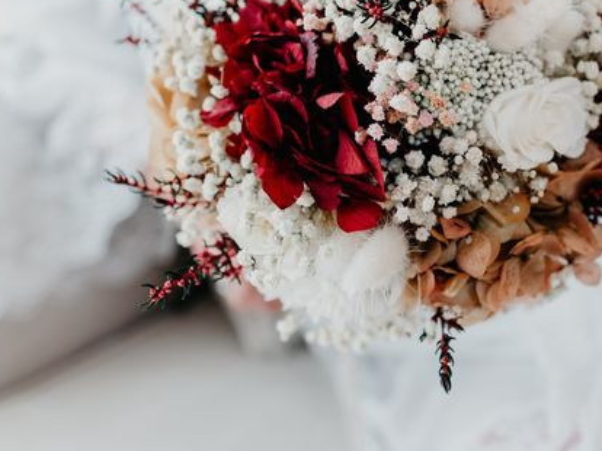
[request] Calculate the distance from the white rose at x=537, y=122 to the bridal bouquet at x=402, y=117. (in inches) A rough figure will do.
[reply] My estimate is 2 inches.
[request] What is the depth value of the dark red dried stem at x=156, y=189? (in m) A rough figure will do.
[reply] Close to 0.57 meters.
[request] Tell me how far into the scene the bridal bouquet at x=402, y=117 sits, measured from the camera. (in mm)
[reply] It's about 537 millimeters away.
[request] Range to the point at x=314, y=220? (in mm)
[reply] It's about 548 millimeters away.
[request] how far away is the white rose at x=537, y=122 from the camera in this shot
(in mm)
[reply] The depth is 535 millimeters.
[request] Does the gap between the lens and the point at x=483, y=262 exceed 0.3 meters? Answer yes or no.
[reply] yes
